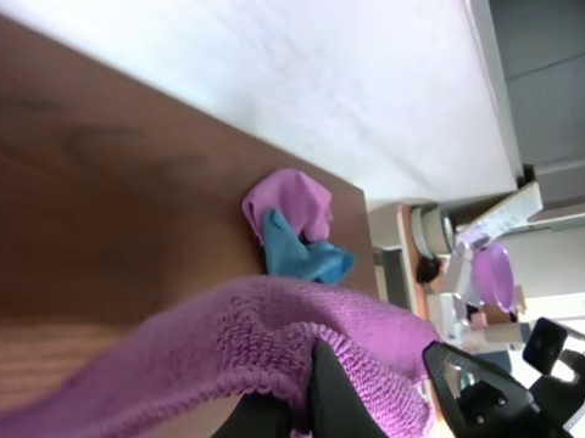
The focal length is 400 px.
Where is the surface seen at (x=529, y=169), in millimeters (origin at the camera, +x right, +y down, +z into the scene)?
(861, -179, 1417)

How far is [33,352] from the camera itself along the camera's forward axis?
32.4cm

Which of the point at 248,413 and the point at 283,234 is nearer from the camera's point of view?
the point at 248,413

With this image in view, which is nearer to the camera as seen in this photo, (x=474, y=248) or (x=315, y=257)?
(x=315, y=257)

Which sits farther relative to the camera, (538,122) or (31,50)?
(538,122)

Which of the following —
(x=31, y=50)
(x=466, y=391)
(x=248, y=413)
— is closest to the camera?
(x=248, y=413)

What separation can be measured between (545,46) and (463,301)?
1123 millimetres

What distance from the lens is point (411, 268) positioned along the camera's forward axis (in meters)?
1.31

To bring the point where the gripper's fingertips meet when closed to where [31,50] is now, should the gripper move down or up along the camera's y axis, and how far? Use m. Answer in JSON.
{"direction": "up", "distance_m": 0.194}

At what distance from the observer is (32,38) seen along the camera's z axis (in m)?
0.38

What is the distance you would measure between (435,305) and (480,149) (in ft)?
1.99

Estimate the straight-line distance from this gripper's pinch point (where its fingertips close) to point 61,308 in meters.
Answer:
0.33

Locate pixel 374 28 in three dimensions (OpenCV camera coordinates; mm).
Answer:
(103, -239, 493)

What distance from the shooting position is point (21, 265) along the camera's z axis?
33.1cm

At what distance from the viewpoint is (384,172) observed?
3.329ft

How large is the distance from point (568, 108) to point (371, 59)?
0.84 m

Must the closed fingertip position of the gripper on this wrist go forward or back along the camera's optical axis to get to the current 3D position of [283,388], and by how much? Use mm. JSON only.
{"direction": "back", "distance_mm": 25}

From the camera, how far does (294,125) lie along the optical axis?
27.37 inches

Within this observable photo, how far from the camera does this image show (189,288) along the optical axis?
19.03 inches

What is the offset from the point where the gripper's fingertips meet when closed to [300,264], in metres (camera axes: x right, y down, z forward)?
(0.013, 0.042, 0.565)

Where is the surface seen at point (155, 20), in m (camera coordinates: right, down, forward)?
(-0.145, -0.211, 0.419)

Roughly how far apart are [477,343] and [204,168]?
1.57 meters

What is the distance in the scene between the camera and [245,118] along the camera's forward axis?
0.64m

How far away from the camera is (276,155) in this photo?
2.378ft

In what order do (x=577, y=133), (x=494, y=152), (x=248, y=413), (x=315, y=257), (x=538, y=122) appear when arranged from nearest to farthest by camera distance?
(x=248, y=413)
(x=315, y=257)
(x=494, y=152)
(x=538, y=122)
(x=577, y=133)

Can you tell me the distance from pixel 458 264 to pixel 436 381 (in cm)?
114.8

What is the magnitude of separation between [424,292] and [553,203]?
1144 millimetres
